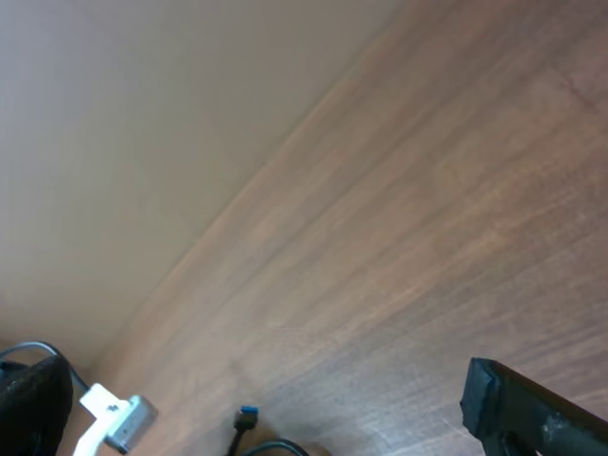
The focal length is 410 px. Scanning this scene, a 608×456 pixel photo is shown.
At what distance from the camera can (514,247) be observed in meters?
0.234

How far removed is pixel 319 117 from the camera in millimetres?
555

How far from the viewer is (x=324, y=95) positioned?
57.8cm

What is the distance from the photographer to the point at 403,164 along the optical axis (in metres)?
0.355

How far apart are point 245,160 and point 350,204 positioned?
30.1 cm

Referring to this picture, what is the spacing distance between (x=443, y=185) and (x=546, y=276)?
10.8 cm

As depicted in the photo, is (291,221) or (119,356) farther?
(119,356)

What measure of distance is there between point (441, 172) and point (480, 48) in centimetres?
12.1

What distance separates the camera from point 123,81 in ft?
1.809

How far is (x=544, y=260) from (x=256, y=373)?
262 millimetres

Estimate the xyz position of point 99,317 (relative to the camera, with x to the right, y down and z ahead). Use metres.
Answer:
(-0.458, 0.200, 0.886)

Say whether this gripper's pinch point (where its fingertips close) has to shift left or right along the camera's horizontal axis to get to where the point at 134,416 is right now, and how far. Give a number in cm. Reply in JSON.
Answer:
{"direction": "left", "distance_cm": 13.3}

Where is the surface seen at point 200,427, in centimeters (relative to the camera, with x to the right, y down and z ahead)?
(-10.7, 20.6, 41.5)

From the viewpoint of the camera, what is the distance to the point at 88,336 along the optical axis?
92.9cm

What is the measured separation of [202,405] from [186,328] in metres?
0.165

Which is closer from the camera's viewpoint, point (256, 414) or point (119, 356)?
point (256, 414)

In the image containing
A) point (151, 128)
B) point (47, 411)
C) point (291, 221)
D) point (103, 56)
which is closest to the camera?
point (47, 411)

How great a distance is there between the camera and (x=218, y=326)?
496mm

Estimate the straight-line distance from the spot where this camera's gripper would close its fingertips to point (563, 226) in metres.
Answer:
0.190

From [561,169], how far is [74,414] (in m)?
1.040

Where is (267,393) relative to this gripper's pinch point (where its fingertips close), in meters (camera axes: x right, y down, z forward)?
(-0.025, 0.107, 0.256)

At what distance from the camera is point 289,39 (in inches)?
20.90

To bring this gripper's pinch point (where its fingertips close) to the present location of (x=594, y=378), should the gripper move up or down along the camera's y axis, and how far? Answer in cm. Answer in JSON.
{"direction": "down", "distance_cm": 2.7}

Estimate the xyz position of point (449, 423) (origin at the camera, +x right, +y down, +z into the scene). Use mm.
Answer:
(74, 100, 215)

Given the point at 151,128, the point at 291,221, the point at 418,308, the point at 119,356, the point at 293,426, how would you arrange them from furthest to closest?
the point at 119,356, the point at 151,128, the point at 291,221, the point at 293,426, the point at 418,308

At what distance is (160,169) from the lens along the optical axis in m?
0.648
